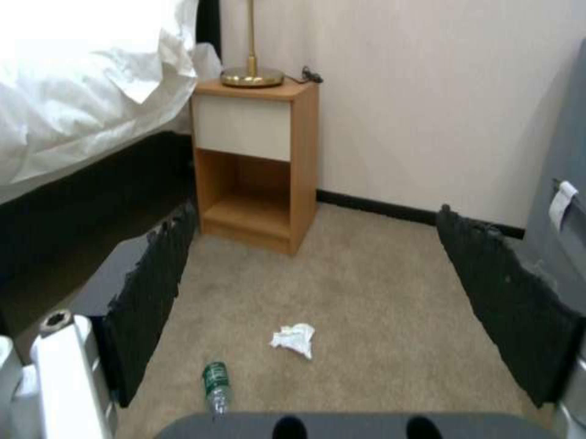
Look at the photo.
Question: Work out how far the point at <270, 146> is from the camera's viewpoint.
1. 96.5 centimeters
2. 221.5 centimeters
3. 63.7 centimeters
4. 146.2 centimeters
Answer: 1

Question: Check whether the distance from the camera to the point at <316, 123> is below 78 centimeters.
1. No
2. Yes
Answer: 1

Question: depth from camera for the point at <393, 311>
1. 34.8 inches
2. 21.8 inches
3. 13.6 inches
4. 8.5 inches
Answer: 1

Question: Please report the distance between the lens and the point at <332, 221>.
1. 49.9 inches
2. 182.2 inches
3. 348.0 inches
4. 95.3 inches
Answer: 1

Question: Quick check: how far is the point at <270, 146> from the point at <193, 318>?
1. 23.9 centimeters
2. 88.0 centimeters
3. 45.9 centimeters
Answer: 3

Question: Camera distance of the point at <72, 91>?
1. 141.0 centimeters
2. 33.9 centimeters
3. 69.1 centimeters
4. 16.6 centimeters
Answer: 3

